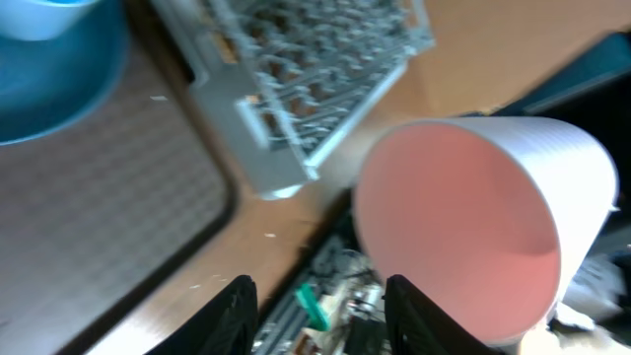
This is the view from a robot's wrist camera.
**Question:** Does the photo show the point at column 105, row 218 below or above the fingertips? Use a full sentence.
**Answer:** In the photo, the point at column 105, row 218 is above the fingertips.

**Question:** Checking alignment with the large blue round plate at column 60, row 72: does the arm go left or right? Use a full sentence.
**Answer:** To center on the large blue round plate, the arm must translate left.

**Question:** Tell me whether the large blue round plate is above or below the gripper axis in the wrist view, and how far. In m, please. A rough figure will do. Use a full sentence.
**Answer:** The vertical component of the large blue round plate's offset from the gripper axis, in the wrist image, is 0.04 m up.

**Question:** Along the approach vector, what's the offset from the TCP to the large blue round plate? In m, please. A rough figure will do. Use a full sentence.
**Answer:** In the gripper's forward direction, the gap from the tips to the large blue round plate measures 0.20 m.

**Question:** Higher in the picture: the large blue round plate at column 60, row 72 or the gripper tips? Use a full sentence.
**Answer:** In the picture, the large blue round plate at column 60, row 72 appears higher than the gripper tips.

